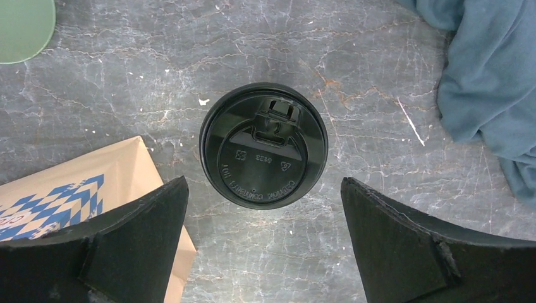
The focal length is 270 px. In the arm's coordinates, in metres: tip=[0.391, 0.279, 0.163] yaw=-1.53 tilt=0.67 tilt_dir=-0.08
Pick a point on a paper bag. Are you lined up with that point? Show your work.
Paper bag: pixel (52, 199)
Going straight down, the gripper lands at: (259, 166)
Error right in the image ≈ -0.134 m
Error up in the image ≈ -0.018 m
Image right, in the arm's axes = (cos(yaw), sin(yaw)) = (cos(-1.53), sin(-1.53)) = (0.041, -0.999)
Image up, in the arm's axes = (-sin(yaw), cos(yaw)) = (0.999, 0.041)
Move = error right * image right + error up * image up = -0.134 * (0.041, -0.999) + (-0.018) * (0.999, 0.041) = (-0.023, 0.133) m
Target = tip + move = (0.391, 0.279) + (-0.023, 0.133) = (0.368, 0.412) m
Length of the move = sqrt((-0.023)^2 + 0.133^2) = 0.135 m
Lined up (within 0.02 m)? 0.135 >= 0.02, so no
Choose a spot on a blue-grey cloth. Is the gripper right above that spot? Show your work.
Blue-grey cloth: pixel (486, 93)
Going straight down, the gripper lands at: (259, 166)
Error right in the image ≈ 0.229 m
Error up in the image ≈ 0.047 m
Image right, in the arm's axes = (cos(yaw), sin(yaw)) = (cos(-1.53), sin(-1.53)) = (0.041, -0.999)
Image up, in the arm's axes = (-sin(yaw), cos(yaw)) = (0.999, 0.041)
Move = error right * image right + error up * image up = 0.229 * (0.041, -0.999) + 0.047 * (0.999, 0.041) = (0.056, -0.227) m
Target = tip + move = (0.391, 0.279) + (0.056, -0.227) = (0.447, 0.052) m
Length of the move = sqrt(0.056^2 + (-0.227)^2) = 0.234 m
Lined up (within 0.02 m)? 0.234 >= 0.02, so no
